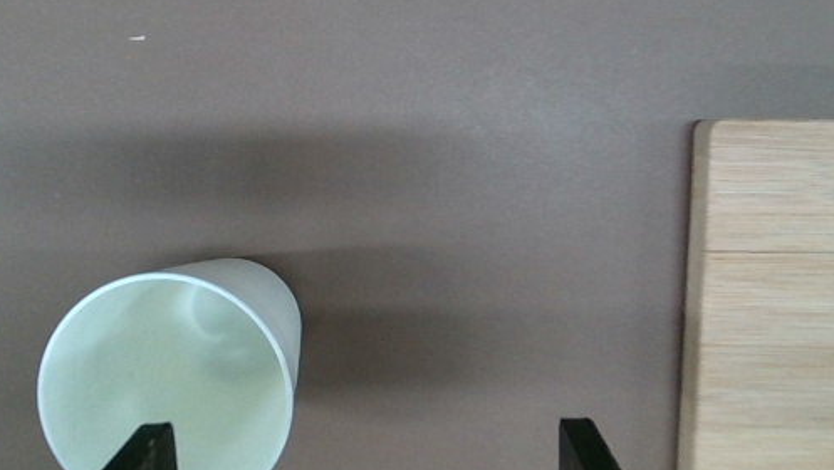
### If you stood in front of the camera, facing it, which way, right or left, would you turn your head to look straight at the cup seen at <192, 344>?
right

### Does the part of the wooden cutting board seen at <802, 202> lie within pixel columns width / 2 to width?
yes

